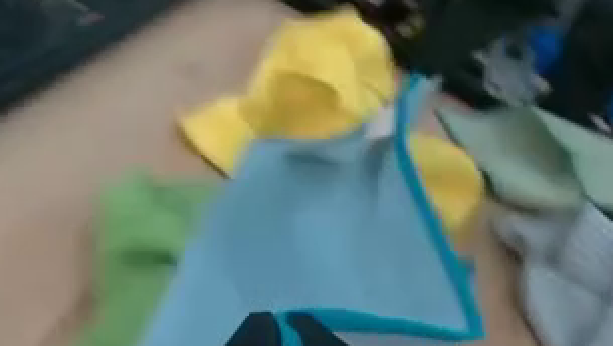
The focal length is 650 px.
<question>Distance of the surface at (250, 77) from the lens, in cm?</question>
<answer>54.3</answer>
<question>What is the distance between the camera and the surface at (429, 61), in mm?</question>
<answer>370</answer>
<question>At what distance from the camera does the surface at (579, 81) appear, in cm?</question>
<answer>66.5</answer>
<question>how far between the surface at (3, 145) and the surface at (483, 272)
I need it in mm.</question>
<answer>328</answer>
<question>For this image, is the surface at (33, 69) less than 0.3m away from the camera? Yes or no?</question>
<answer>No.</answer>
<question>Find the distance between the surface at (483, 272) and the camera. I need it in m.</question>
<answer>0.469</answer>
